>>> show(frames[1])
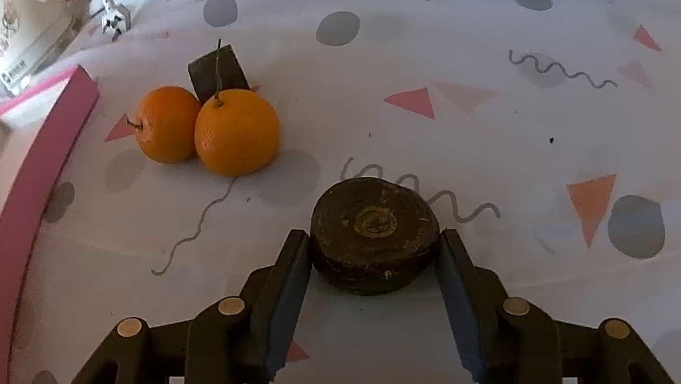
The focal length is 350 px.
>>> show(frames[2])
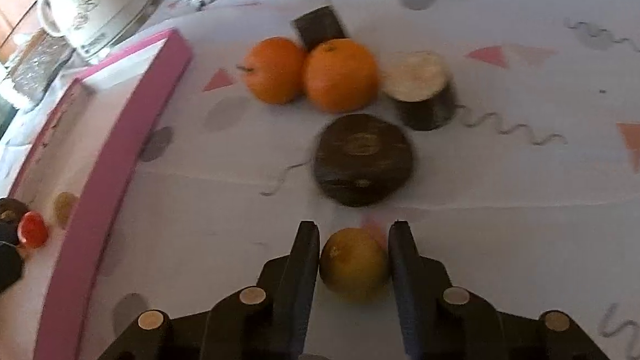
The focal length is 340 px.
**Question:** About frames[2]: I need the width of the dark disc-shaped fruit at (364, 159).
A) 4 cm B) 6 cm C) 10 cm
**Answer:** A

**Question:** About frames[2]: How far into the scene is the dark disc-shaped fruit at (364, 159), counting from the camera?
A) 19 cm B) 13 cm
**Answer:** B

